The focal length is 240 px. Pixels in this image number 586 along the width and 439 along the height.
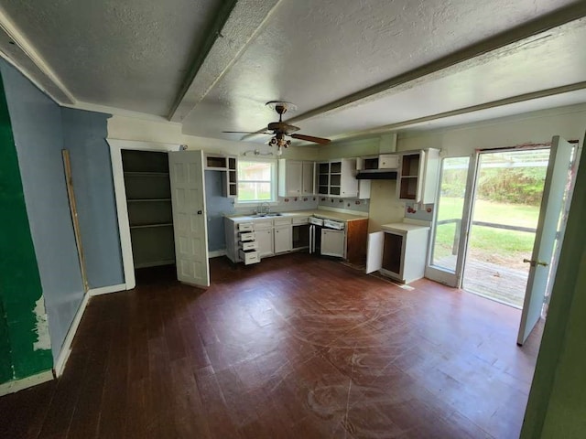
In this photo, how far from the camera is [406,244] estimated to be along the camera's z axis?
3490mm

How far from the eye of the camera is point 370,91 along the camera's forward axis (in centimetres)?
219

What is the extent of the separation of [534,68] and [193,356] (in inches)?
138

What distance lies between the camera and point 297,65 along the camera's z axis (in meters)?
1.75

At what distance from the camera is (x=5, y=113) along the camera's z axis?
158cm

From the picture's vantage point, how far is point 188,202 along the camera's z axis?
11.0ft

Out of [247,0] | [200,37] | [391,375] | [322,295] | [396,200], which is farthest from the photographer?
[396,200]

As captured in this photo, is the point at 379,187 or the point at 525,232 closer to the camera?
the point at 525,232

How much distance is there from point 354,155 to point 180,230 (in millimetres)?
3511

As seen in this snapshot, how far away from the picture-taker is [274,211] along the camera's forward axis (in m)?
5.27

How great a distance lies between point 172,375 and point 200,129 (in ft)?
11.0

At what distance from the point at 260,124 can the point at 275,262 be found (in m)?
2.43

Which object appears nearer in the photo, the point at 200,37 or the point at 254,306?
the point at 200,37

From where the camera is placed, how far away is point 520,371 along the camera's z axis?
196cm

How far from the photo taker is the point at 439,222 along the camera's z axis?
369 centimetres

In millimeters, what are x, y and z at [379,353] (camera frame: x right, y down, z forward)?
(784, 1215, 2162)

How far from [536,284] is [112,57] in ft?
13.2

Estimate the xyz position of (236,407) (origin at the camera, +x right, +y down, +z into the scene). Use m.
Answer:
(-0.39, 1.29, 1.64)

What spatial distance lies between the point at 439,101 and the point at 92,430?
12.7 feet

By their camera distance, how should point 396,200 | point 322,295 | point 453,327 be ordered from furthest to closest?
point 396,200 → point 322,295 → point 453,327

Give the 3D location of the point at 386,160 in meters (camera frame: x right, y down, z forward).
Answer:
(1.54, -0.97, 3.91)

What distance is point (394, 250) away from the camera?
13.3 feet
